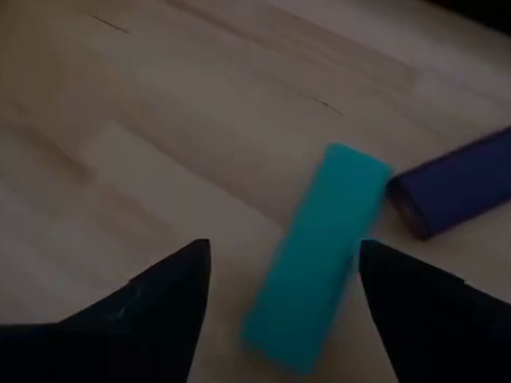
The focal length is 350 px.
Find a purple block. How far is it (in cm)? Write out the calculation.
Position in the image: (491, 169)
Edges: (480, 139), (507, 200)
Span in pixels = √((507 − 480)² + (200 − 139)²) = 67 px
Real span ≈ 2.4 cm
Depth = focal length × real span ÷ span in pixels = 350 × 2.4 ÷ 67 = 12.5 cm
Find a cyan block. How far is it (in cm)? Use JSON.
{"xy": [315, 255], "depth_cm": 11.8}
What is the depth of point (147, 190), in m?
0.141
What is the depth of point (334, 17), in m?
0.166
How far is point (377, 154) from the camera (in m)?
0.141
